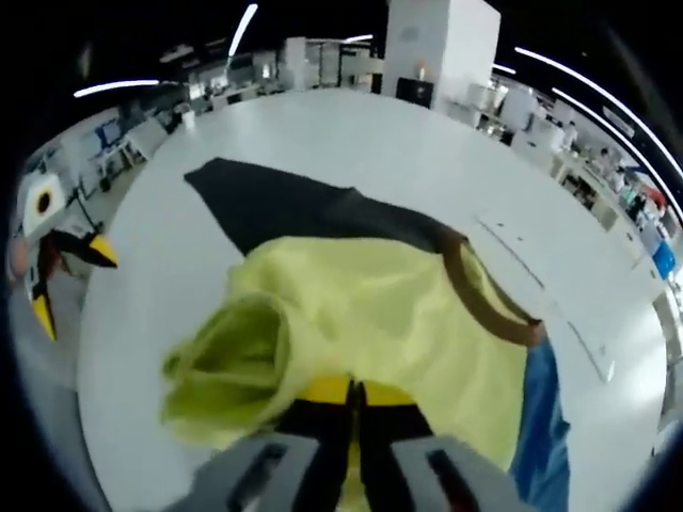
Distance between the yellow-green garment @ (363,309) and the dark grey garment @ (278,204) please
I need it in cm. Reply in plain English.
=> roughly 17.3 cm
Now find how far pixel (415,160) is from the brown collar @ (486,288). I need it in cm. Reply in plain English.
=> Estimated: 28.2 cm.
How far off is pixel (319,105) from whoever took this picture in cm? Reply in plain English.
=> Pixel (319,105) sits about 69.1 cm away.
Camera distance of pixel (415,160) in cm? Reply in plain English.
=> Depth: 36.0 cm.
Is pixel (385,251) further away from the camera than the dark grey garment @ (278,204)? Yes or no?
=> No.
